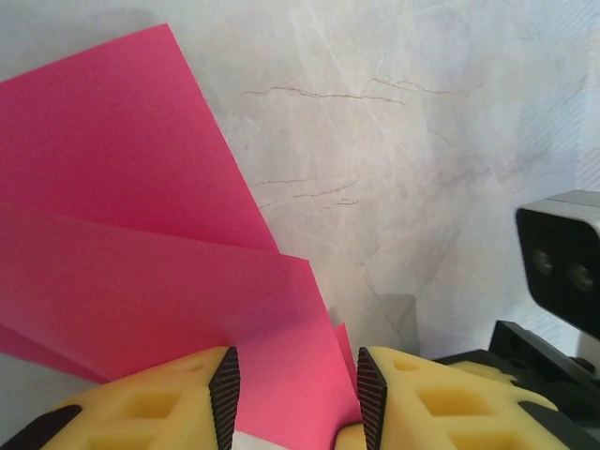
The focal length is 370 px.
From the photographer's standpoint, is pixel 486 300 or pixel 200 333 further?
pixel 486 300

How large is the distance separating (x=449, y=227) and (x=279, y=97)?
0.373 feet

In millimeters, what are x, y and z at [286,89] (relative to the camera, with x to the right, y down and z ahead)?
(-2, -40, 109)

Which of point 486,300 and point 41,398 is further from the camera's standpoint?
point 486,300

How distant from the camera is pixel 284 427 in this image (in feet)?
0.37

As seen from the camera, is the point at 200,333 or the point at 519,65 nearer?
the point at 200,333

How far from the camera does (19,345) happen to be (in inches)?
2.82

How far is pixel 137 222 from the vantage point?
0.08 metres

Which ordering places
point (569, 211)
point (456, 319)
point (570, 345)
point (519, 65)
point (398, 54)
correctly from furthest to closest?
1. point (570, 345)
2. point (519, 65)
3. point (456, 319)
4. point (398, 54)
5. point (569, 211)

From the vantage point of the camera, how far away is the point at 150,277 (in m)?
0.08

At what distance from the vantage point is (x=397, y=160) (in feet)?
0.48

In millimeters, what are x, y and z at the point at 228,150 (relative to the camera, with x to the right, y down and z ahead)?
(-17, -20, 95)

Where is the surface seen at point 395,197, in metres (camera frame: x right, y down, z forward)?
(0.040, -0.012, 0.148)

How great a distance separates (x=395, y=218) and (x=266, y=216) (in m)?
0.06

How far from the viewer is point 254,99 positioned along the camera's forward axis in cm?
10.2

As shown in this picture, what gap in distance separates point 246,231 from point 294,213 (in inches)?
0.80

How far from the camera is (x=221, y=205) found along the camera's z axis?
3.75 inches

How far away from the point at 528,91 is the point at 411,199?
5.51 inches

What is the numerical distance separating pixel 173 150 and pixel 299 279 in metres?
0.05

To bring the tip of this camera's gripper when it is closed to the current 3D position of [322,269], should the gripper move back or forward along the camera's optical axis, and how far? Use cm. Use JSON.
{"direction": "forward", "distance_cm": 3.2}

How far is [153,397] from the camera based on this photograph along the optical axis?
70 mm

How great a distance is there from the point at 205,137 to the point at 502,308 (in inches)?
8.78

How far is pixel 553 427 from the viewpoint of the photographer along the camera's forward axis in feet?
0.18

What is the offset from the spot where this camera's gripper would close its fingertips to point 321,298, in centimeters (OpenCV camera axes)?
(0.8, -1.2, 2.3)

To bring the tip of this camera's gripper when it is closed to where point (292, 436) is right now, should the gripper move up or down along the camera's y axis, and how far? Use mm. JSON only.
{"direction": "down", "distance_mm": 32}

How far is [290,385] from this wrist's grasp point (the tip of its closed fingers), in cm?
2.3

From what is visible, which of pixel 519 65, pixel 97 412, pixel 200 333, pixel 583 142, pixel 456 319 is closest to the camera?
pixel 97 412
